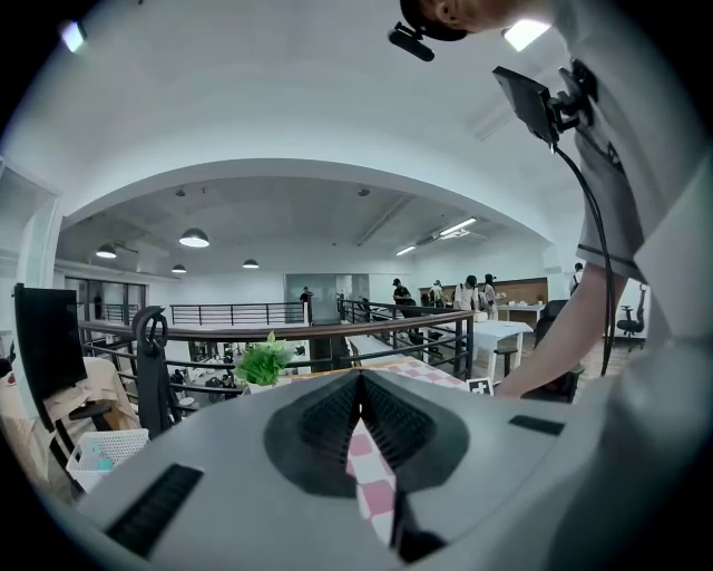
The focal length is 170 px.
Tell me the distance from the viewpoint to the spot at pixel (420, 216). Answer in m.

4.15

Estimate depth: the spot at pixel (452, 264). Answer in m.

5.10

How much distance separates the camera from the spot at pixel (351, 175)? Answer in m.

1.21

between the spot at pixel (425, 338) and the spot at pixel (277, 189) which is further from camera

spot at pixel (277, 189)

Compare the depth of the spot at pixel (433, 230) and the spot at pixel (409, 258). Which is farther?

spot at pixel (409, 258)

